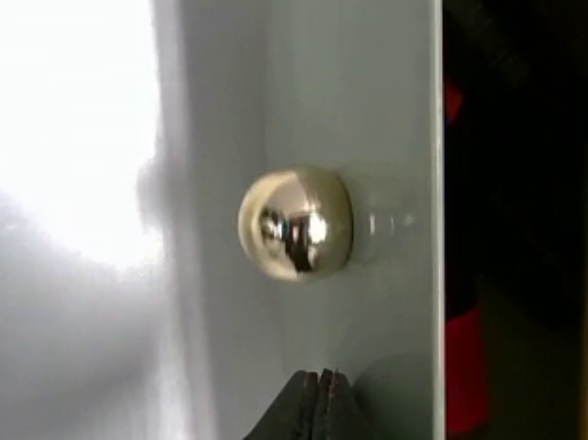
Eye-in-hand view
I want to know how far the small round metal knob at (297, 220) is from the camera. A rough figure will do. Use a full sentence.
The z-distance from the camera to the small round metal knob at (297, 220) is 13 cm.
The small round metal knob at (297, 220) — how wide is it in reality? A rough figure will do. Use a full sentence.
The width of the small round metal knob at (297, 220) is 2 cm.
